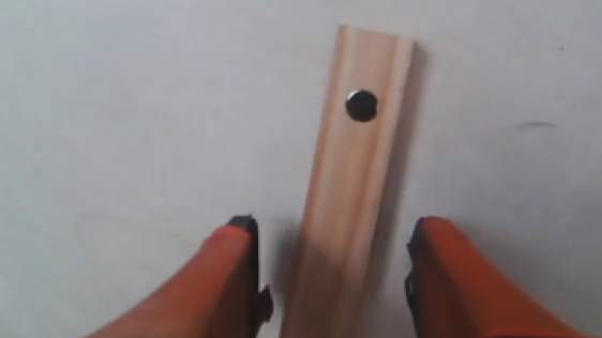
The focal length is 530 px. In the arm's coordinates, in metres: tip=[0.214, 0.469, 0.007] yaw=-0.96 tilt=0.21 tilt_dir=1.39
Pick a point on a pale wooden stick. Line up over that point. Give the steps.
Pale wooden stick: at (358, 147)
Where the gripper would land: (341, 247)
Gap right in the image ≈ 0.004 m
Gap up in the image ≈ 0.024 m
Image right, in the arm's axes = (cos(yaw), sin(yaw)) = (cos(-0.96), sin(-0.96)) = (0.574, -0.819)
Image up, in the arm's axes = (-sin(yaw), cos(yaw)) = (0.819, 0.574)
Move = gap right × image right + gap up × image up = 0.004 × (0.574, -0.819) + 0.024 × (0.819, 0.574) = (0.022, 0.011) m
New position = tip + move = (0.214, 0.469) + (0.022, 0.011) = (0.236, 0.480) m
Length of the move = √(0.022² + 0.011²) = 0.025 m
Lined up before the move (within 0.02 m)? 0.025 ≥ 0.02, so no
